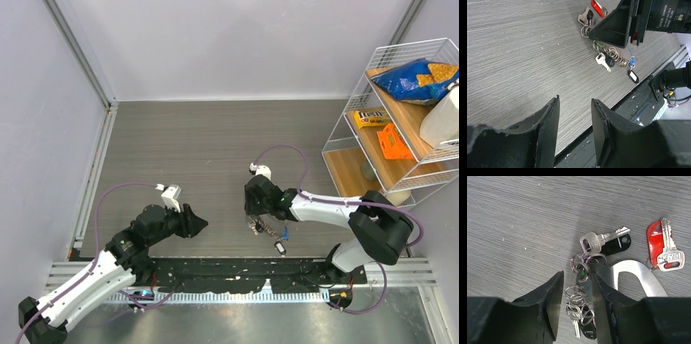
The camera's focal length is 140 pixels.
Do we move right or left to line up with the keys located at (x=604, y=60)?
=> right
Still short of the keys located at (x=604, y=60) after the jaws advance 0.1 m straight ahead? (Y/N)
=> Y
